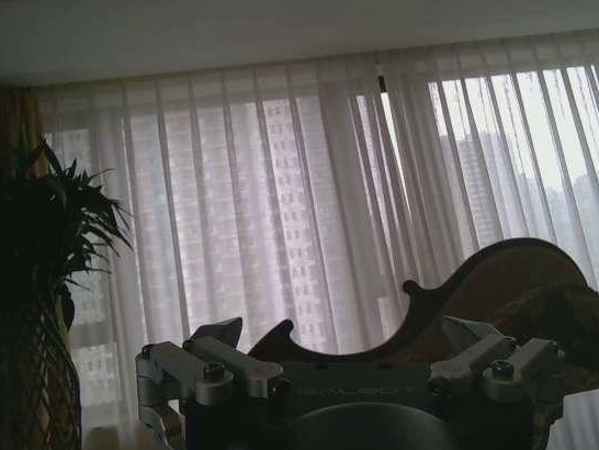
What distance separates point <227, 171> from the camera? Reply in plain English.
Estimated at 245 centimetres.
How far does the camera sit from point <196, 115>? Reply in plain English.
Looks like 250 centimetres.
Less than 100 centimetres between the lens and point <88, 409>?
nope
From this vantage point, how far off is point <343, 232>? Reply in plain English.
The camera is 243 centimetres from point <343, 232>.
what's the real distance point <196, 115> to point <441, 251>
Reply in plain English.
roughly 161 centimetres
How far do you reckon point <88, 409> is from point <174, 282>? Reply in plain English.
77 centimetres or so.
